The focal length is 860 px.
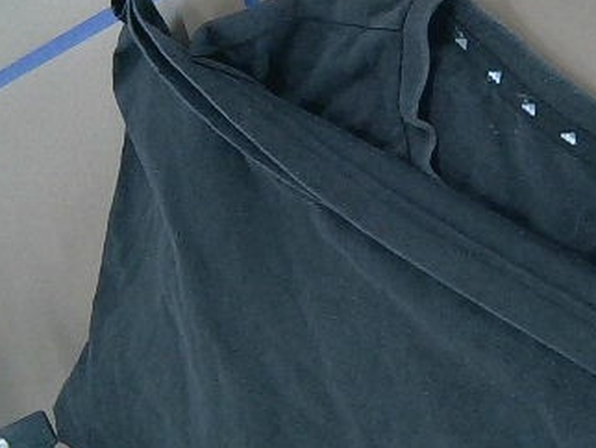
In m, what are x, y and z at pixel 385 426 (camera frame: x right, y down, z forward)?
(0.043, 0.098, 0.414)

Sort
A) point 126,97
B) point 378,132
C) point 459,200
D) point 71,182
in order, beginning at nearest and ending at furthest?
1. point 459,200
2. point 378,132
3. point 126,97
4. point 71,182

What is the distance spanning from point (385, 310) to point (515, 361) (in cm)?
7.0

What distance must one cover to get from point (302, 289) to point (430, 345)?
7.8 centimetres

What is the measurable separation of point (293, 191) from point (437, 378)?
0.369 feet

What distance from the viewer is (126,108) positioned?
0.492 meters

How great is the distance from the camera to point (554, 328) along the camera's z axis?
13.00 inches

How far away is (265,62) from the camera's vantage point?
41.7 centimetres

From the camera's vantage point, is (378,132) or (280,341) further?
(280,341)

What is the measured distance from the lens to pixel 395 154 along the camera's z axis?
1.244 feet

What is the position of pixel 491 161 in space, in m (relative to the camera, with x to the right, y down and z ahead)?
(0.080, -0.026, 0.349)

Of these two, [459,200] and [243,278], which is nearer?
[459,200]

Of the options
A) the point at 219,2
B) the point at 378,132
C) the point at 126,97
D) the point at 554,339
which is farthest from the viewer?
the point at 126,97

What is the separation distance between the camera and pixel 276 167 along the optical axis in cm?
39.2

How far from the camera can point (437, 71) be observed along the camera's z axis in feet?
1.170

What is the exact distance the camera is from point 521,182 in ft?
1.118

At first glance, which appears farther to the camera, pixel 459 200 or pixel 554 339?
pixel 459 200

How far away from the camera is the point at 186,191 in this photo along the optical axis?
0.475 metres

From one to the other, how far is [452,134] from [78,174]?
270 millimetres

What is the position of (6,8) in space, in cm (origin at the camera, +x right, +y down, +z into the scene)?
(-18.0, -13.5, 55.5)

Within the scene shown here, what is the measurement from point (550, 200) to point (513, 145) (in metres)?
0.027

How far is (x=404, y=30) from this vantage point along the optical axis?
36.2 centimetres

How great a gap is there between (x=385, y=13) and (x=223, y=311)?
19.3 centimetres
